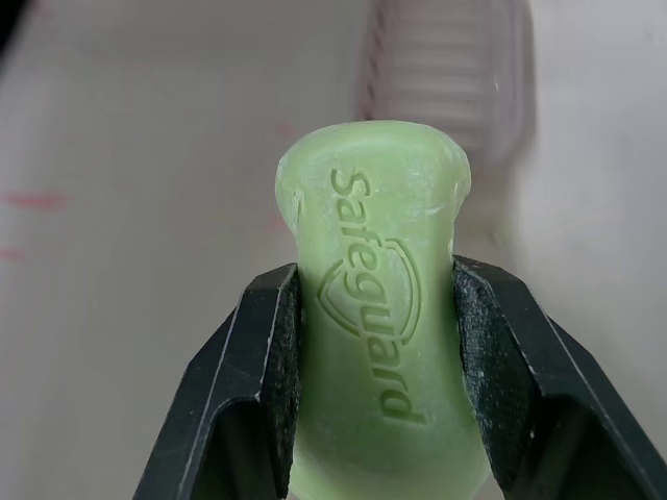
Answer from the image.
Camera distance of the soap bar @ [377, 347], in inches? 3.2 inches
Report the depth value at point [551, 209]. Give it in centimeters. 12.5 centimeters
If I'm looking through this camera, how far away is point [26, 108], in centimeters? 15.0 centimeters
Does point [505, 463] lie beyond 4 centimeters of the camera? yes
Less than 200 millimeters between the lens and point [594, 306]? yes
